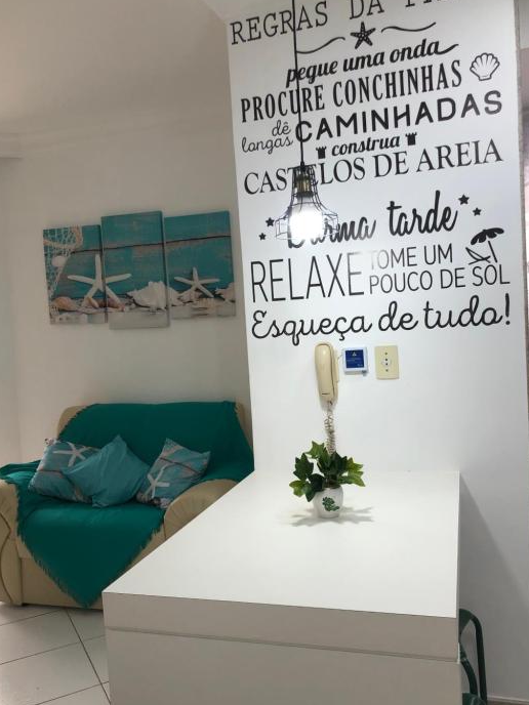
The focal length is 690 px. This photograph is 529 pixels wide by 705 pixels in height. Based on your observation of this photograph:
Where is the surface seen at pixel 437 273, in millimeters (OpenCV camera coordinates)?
(573, -263, 2314)

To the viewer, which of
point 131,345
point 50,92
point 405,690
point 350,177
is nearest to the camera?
point 405,690

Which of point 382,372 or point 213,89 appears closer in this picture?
point 382,372

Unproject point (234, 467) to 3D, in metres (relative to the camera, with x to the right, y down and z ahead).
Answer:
(-0.15, 0.59, 3.51)

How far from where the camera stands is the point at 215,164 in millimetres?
3976

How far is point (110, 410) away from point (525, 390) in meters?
2.50

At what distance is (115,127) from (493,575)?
126 inches

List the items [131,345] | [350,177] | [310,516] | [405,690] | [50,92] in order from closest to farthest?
[405,690] < [310,516] < [350,177] < [50,92] < [131,345]

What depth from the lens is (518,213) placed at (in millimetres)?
2214

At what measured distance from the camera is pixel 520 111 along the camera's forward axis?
7.24 ft

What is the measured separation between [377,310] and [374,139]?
57 centimetres

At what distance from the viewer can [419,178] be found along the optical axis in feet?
7.56

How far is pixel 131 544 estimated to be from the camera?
10.6 ft

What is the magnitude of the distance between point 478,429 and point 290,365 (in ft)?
2.21

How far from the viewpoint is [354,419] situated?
2.43 meters

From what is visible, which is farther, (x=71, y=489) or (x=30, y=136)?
(x=30, y=136)

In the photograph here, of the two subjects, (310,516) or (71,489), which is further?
(71,489)

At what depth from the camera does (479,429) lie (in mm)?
2305

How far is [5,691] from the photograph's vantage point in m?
2.78

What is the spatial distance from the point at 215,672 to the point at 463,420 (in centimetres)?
124

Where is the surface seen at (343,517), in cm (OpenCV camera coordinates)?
(22, 47, 195)

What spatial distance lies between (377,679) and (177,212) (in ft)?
10.4

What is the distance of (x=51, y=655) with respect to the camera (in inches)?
120
